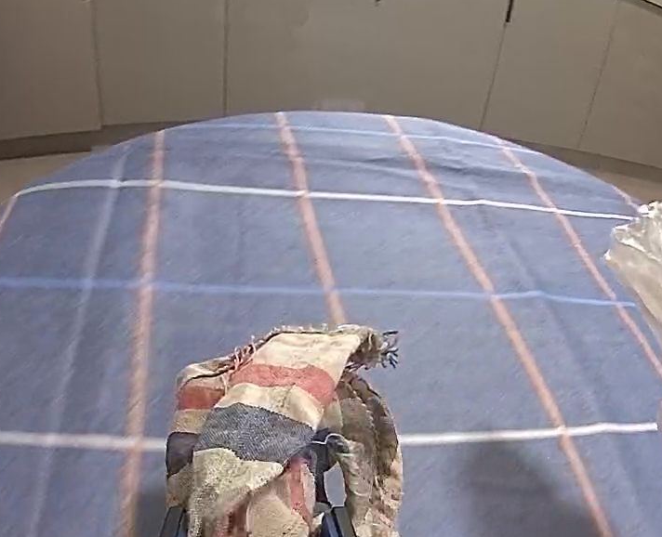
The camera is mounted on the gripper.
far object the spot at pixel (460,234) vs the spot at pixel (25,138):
spot at pixel (25,138)
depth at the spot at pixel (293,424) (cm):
12.3
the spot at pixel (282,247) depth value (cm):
31.4
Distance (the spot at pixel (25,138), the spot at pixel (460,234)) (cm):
166.6
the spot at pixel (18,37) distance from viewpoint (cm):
140.5
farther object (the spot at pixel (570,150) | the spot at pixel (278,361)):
spot at pixel (570,150)
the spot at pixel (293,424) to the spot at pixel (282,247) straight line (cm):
19.7
